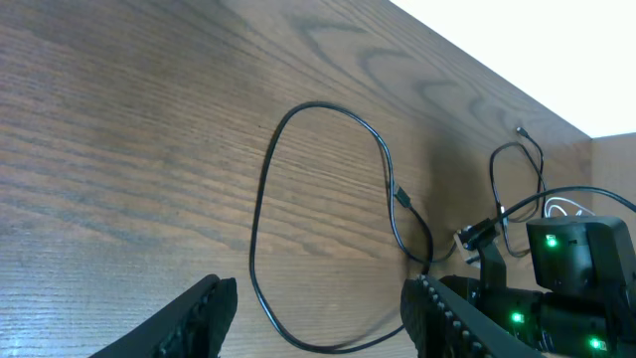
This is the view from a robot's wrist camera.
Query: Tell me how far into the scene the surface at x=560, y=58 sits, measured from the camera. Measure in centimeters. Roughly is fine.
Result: 53
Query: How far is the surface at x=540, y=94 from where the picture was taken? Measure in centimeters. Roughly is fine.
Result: 67
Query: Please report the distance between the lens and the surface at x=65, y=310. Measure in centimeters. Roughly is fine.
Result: 23
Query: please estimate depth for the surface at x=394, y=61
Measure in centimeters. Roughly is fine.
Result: 44
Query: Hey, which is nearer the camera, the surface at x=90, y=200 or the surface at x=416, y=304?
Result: surface at x=416, y=304
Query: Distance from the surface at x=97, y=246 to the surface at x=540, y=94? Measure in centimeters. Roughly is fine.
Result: 79
